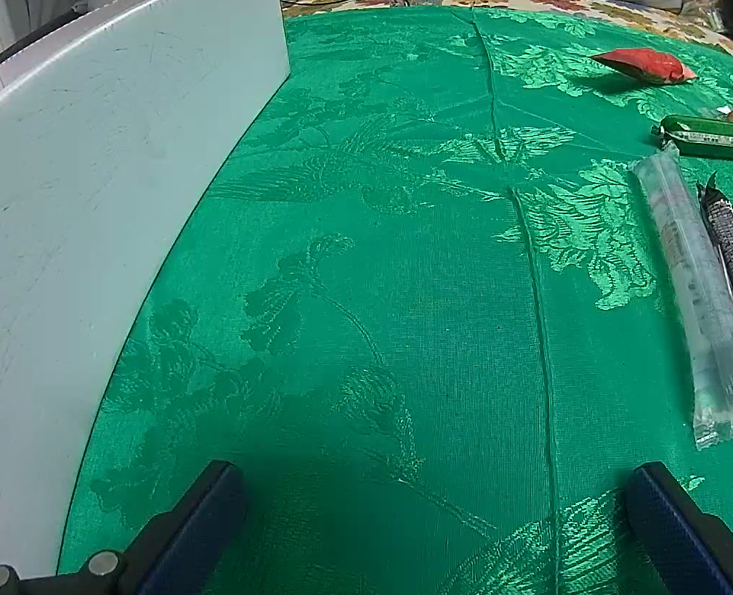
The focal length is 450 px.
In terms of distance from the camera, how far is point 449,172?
0.196 metres

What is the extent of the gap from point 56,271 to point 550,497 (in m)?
0.158

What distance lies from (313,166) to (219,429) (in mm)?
135

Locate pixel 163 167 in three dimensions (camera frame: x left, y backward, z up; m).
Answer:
(0.088, -0.173, 0.056)

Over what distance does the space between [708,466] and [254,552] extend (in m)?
0.130

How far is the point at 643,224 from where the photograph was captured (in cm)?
16.4

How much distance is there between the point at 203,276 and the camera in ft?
0.556

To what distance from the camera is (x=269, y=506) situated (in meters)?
0.109

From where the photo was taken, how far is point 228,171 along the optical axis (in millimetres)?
221

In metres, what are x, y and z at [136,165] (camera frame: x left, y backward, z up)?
(0.091, -0.154, 0.053)

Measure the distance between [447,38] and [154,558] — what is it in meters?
0.402

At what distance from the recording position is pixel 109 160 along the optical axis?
138 mm

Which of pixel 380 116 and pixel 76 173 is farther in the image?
pixel 380 116

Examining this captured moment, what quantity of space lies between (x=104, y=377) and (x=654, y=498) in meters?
0.171

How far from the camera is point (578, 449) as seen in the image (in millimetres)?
107

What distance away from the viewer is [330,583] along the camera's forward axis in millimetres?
94

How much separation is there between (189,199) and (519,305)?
15.3cm

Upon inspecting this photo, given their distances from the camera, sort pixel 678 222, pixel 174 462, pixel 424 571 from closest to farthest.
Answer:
pixel 424 571, pixel 174 462, pixel 678 222

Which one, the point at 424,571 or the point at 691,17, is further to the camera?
the point at 691,17

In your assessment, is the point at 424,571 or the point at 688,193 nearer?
the point at 424,571

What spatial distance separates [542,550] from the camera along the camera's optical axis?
9.1 cm

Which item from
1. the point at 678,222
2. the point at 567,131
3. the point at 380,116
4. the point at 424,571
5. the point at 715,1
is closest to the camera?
the point at 424,571

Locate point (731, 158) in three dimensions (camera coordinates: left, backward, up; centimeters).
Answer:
(-21.9, -20.0, 9.4)
